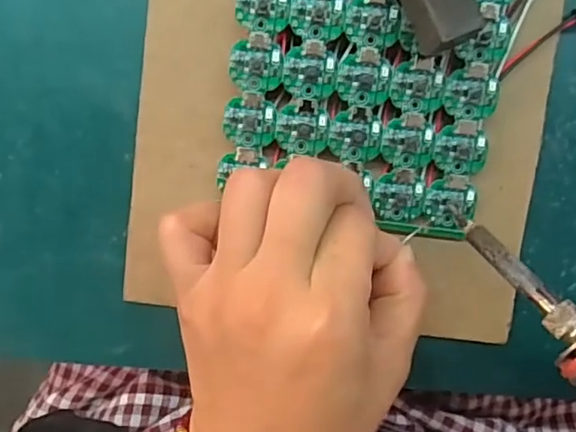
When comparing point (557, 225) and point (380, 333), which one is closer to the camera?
point (380, 333)

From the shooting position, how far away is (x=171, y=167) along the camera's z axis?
25.3cm

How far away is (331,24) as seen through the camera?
23.5 cm

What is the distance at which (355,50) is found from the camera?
23.6 centimetres

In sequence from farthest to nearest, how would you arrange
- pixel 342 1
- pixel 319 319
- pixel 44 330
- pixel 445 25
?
pixel 44 330 > pixel 342 1 > pixel 445 25 > pixel 319 319

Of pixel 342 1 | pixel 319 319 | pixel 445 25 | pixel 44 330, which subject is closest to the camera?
pixel 319 319

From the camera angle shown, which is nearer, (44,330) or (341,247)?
(341,247)

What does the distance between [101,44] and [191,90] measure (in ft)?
0.134

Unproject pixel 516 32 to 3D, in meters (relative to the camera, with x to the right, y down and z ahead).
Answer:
(0.094, -0.075, 0.245)

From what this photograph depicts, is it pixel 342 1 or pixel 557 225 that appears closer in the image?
pixel 342 1

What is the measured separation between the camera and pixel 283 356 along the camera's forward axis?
0.187 m

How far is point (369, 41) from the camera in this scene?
23.6 cm

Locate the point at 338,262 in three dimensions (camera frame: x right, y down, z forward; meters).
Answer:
(0.017, 0.015, 0.193)

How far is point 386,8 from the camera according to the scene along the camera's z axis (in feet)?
0.765

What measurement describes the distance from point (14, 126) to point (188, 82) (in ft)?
0.252

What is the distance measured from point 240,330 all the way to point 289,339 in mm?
18

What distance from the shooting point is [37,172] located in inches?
10.09

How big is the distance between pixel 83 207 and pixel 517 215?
188mm

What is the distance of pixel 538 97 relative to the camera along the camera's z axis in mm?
252

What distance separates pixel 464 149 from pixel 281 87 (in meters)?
0.079

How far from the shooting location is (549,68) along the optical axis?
0.251 meters

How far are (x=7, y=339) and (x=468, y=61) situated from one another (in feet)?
0.747

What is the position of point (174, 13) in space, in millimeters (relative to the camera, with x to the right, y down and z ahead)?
(-47, -84, 248)
